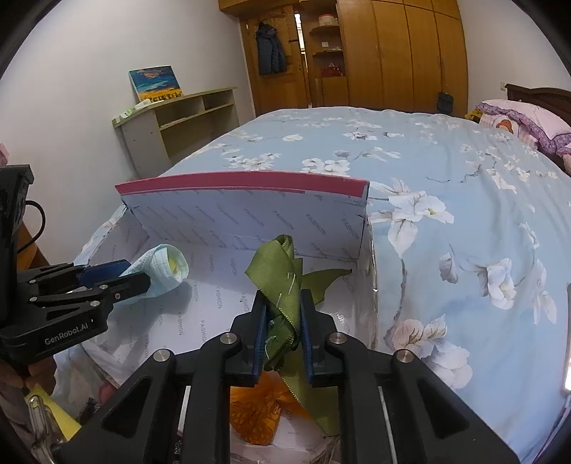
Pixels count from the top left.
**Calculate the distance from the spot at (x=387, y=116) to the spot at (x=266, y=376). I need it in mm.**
1072 mm

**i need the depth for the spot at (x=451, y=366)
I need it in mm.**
100 mm

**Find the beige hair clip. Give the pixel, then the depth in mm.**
not in frame

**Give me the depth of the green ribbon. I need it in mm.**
108 mm

